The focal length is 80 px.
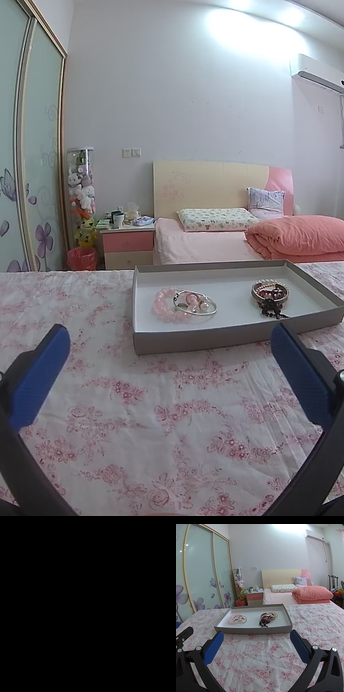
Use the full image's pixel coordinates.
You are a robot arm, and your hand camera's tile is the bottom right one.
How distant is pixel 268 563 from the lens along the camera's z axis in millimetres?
2021

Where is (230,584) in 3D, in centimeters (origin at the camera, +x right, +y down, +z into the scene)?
(-84.1, -68.7, 211.3)

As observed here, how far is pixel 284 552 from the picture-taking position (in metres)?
1.827

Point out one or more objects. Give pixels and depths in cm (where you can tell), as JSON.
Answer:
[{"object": "floral cloth", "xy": [269, 652], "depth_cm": 21.3}, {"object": "silver bangle", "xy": [244, 621]}, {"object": "pink bead bracelet", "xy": [231, 621]}, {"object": "grey shallow box", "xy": [251, 631], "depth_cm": 28.7}, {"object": "pearl bracelet", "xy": [273, 613]}]

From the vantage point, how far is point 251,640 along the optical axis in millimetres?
268

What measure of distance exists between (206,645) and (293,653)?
0.744 ft

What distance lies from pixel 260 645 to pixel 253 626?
4.53 inches

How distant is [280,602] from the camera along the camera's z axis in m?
1.346

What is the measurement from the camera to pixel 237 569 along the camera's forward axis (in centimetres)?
198.8

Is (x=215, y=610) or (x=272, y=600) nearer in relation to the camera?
(x=215, y=610)

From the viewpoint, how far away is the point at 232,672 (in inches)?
6.10

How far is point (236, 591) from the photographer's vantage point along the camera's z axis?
2.452 metres

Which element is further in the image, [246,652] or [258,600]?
[258,600]

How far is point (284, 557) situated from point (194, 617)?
2.442 m

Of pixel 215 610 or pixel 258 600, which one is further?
pixel 258 600

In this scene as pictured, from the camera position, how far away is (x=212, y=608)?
1.322m

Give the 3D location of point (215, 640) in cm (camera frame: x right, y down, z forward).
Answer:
(-5.2, 3.9, 7.8)

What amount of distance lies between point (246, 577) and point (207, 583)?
4.190 ft
